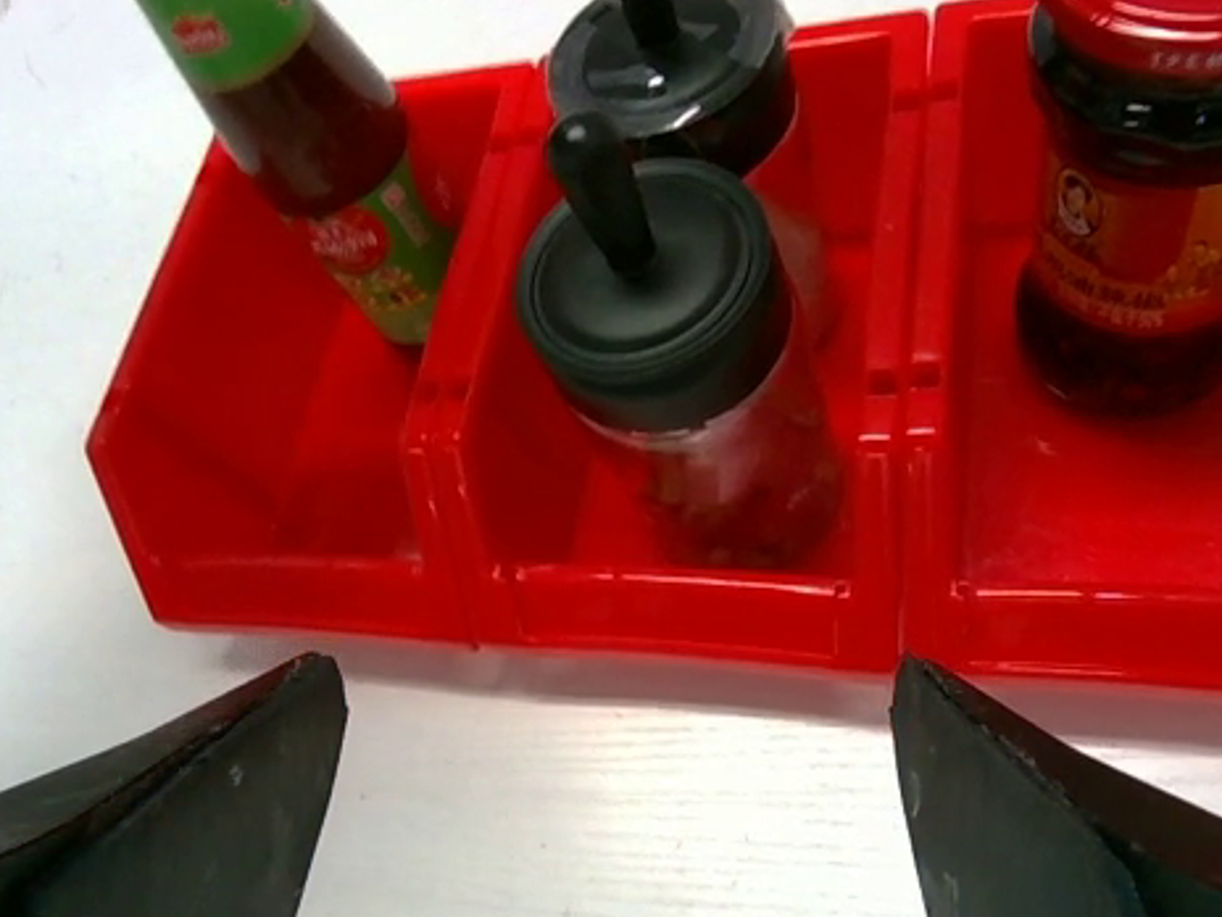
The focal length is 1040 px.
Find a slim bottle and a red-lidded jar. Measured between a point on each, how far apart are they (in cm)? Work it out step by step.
Slim bottle: at (304, 111), depth ≈ 28.8 cm
Red-lidded jar: at (1199, 46), depth ≈ 18.6 cm
Gap across the image ≈ 20.1 cm
Depth gap = 28.8 − 18.6 = 10.2 cm
Straight-line distance = √(gap across the image² + depth gap²) = √(20.1² + 10.2²) = 22.5 cm
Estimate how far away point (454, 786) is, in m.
0.32
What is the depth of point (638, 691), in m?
0.31
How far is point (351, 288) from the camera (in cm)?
35.1
